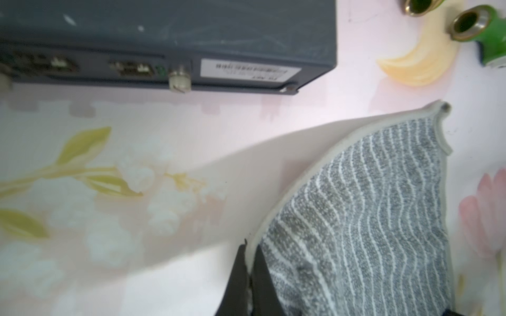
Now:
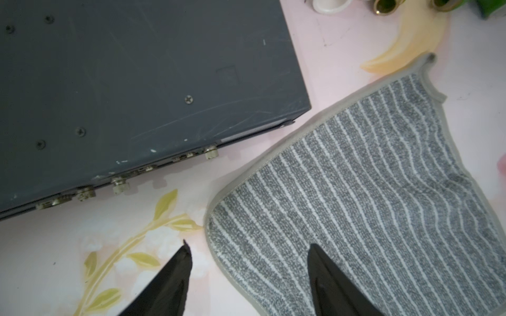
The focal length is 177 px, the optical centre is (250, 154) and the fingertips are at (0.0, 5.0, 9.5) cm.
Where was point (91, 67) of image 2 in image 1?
out of view
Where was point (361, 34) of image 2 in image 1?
[386, 25]
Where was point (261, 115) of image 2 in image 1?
[272, 45]
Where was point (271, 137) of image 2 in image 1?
[264, 103]
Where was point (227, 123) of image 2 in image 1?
[219, 32]
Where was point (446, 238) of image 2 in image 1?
[415, 292]
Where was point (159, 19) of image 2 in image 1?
out of view
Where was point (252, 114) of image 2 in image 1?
[260, 38]
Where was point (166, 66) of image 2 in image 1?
out of view
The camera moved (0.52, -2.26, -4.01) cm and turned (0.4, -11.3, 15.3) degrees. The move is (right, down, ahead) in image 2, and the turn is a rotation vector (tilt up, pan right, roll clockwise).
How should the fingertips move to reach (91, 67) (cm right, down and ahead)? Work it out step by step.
Match in image 1: out of view, so can't triangulate
Depth by eye ≈ 10.7 cm
Right of the camera ≈ -9.6 cm
Down from the camera ≈ -4.9 cm
Offset = (right, down, depth) - fingertips = (-9.6, -4.9, 10.7) - (0.0, 5.0, 9.5) = (-9.6, -9.9, 1.2) cm
Between the fingers? no
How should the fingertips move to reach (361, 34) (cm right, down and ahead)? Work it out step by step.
Match in image 1: (386, 25)
Lens distortion: small
Corrected for the turn = (386, 25) rotated by (-0.4, 11.3, -15.3) degrees = (401, -37)
Disparity in y = -37 - 34 = -71 px
Pixels from centre = -37 - 154 = -191 px
Depth = (focal length · move down - pixels from centre · move ahead) / disparity = (177 · (-2.26) - (-191) · (-4.01)) / (-71) = (-400.02 - 765.91) / (-71) = -1165.93 / (-71) = 16.4 cm
Right of the camera ≈ 10.2 cm
Down from the camera ≈ -10.4 cm
Offset = (right, down, depth) - fingertips = (10.2, -10.4, 16.4) - (0.0, 5.0, 9.5) = (10.2, -15.4, 6.9) cm
Between the fingers? no
